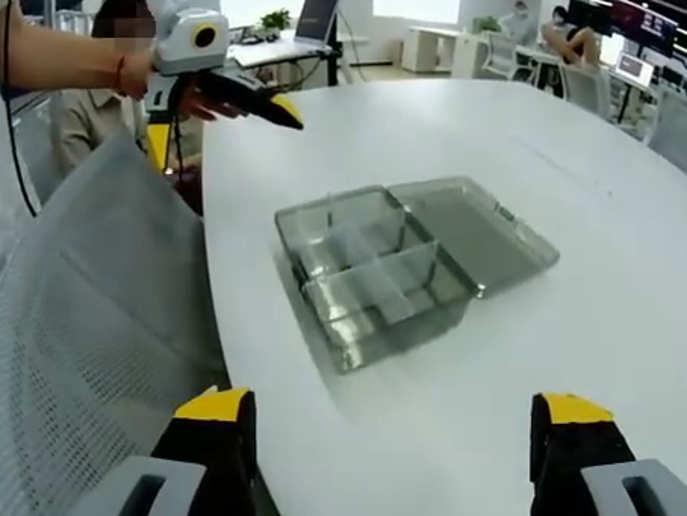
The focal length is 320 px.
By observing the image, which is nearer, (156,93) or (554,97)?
(156,93)

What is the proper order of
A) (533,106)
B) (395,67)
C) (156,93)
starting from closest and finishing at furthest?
(156,93) → (533,106) → (395,67)

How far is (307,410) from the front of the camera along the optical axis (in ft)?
0.677

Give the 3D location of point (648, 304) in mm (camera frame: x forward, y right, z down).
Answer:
(232, 333, 56)

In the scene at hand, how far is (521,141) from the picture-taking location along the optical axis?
53.4cm

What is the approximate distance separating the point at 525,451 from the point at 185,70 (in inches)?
16.56

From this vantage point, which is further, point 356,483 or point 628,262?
point 628,262

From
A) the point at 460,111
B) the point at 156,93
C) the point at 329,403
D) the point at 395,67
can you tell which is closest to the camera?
the point at 329,403

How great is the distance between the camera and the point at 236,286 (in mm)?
294

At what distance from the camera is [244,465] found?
10.4cm

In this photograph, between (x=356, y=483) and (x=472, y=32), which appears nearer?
(x=356, y=483)

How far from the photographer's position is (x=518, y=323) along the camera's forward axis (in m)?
0.244

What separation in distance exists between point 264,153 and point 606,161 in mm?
692

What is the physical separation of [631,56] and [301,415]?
3.026 meters

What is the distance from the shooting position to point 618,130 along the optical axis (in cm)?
68.2

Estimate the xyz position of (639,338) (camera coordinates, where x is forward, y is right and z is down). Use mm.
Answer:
(207, 285, 83)

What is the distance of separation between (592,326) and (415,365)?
0.178 m

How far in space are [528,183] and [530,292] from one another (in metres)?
0.228

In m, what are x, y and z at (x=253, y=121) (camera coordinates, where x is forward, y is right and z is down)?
(0.627, -0.201, -0.287)

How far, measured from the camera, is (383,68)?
430.5cm

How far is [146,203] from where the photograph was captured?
296mm

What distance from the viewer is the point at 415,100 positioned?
70.1 centimetres

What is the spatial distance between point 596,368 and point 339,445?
0.219 m
